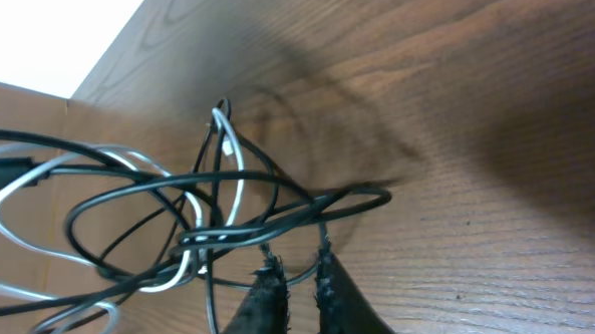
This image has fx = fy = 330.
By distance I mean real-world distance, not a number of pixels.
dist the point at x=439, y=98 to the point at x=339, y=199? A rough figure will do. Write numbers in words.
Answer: Eighty-four millimetres
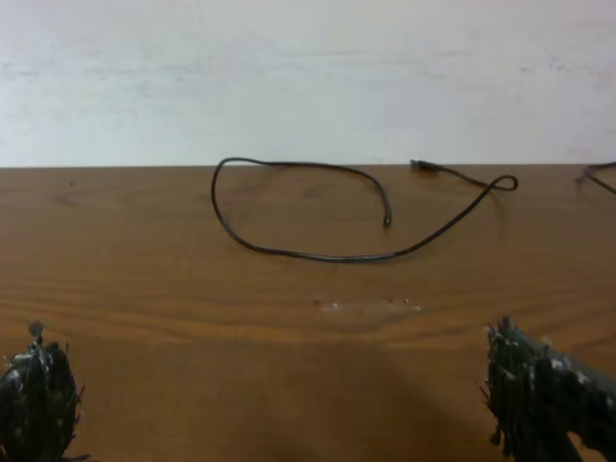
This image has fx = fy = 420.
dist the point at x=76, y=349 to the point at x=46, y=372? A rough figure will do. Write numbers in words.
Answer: Two hundred seventy-one millimetres
